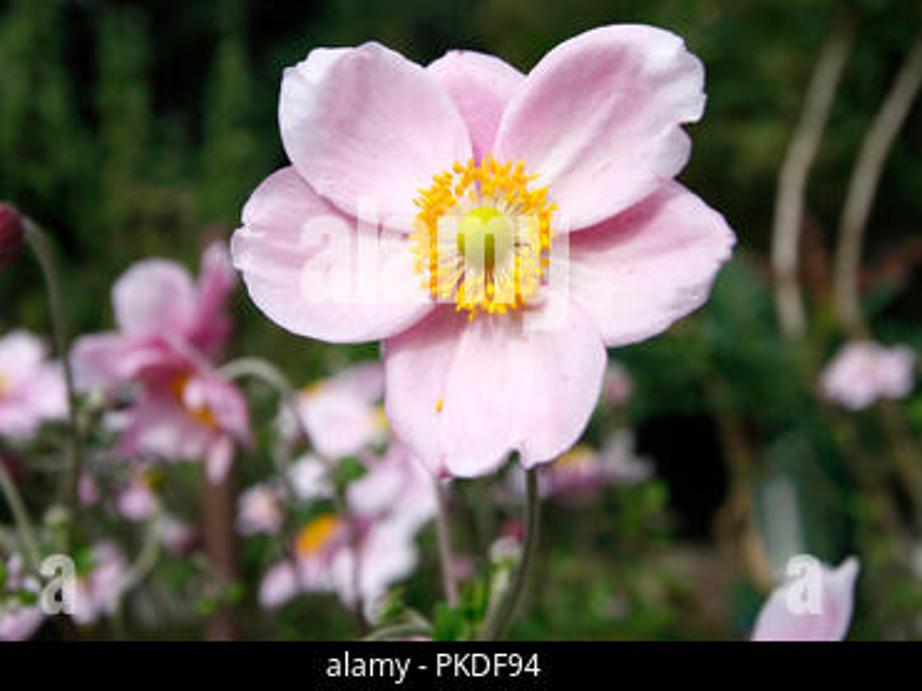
Input: Find the real distance, not the image one, between the yellow stamen ring near (483, 237) and the pink anemone flower near (485, 229). Measure in centimeters. Tell me briefly.
Output: Close to 0.2 cm.
Input: What is the direct line distance between the flower stem near (60, 351) and the pink petal near (493, 388)? Measure in centimeters. Tell me briefly.
Output: About 6.6 cm apart.
Input: What's the length of the vector from point (523, 110) to point (572, 182)? Measure in centimeters. Tell me briefly.
Output: roughly 1.2 cm
Input: depth from camera for the flower stem near (60, 351)
Measure in centimeters. Tell me briefly.
Output: 20.8 cm or so.
Input: How far is the yellow stamen ring near (483, 237) from me, looking through this camera? Measure in centimeters. Tell me briefly.
Output: Around 19.5 cm.
Input: what is distance of the pink petal near (493, 388) to the camera
Measure in centimeters. Tell me briefly.
Output: That's 18.5 cm.
Input: Depth to the pink anemone flower near (485, 229), please. Measure in centimeters. Tell me briefly.
Output: About 19.3 cm.
